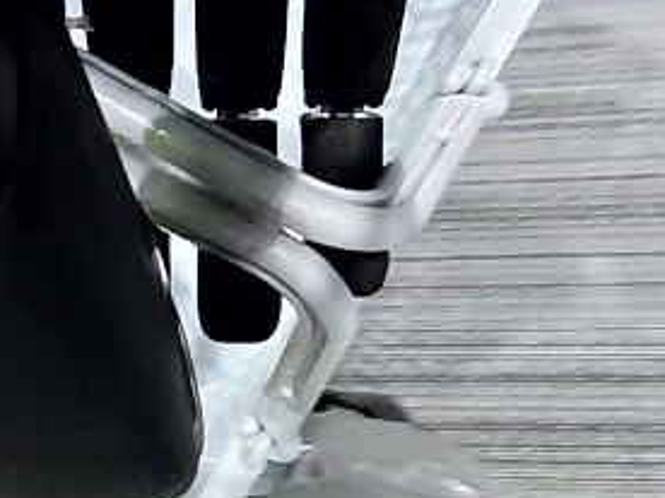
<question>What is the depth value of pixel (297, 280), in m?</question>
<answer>Estimated at 0.111 metres.</answer>
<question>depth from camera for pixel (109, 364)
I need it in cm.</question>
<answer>6.8 centimetres or so.</answer>
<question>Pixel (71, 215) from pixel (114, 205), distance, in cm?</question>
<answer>Looks like 0.6 centimetres.</answer>
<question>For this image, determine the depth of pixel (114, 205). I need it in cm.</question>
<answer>About 6.4 centimetres from the camera.</answer>
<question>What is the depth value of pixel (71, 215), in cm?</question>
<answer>Pixel (71, 215) sits about 5.9 centimetres away.</answer>
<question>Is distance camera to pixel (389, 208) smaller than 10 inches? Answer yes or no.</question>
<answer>yes</answer>
